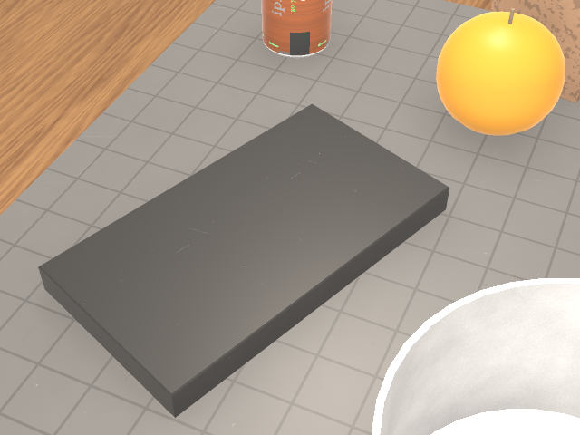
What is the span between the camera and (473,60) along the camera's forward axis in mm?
537

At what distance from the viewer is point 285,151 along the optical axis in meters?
0.541

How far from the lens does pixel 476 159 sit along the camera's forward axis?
1.858 feet

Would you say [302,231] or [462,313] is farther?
[302,231]

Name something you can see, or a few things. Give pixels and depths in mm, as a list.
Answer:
- box (240, 252): 478 mm

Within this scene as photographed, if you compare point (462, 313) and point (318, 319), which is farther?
point (318, 319)

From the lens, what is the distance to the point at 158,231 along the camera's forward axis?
1.608 ft

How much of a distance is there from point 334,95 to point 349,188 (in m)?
0.123

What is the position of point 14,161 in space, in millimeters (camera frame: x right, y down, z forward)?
(-577, -116, 1785)

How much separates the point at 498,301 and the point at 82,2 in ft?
6.815

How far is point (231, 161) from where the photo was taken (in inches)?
21.03

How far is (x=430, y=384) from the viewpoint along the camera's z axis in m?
0.379

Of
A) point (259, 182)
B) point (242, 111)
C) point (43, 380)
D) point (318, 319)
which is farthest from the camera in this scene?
point (242, 111)

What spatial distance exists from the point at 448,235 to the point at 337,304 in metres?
0.088

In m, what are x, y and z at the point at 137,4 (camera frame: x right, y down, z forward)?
(-0.400, -0.557, 2.237)

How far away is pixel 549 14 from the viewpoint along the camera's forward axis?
58.2 centimetres

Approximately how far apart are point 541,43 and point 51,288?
332 millimetres

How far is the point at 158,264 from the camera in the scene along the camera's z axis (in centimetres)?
47.2
